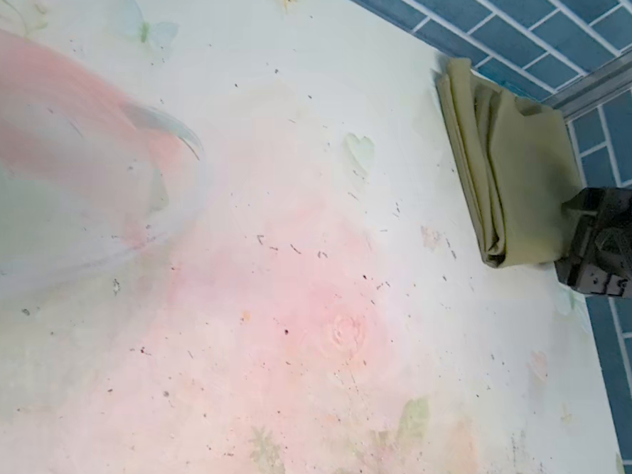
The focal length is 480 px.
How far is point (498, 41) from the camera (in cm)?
58.6
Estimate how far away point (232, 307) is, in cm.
30.2
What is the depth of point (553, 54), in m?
0.619
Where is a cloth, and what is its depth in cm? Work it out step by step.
Location: (507, 136)
Edges: (494, 83), (543, 262)
Span in pixels = sqrt((543 - 494)**2 + (262 - 83)**2) = 186 px
Actual span ~ 19.8 cm
Depth = focal length * actual span / span in pixels = 480 * 19.8 / 186 = 51.1 cm
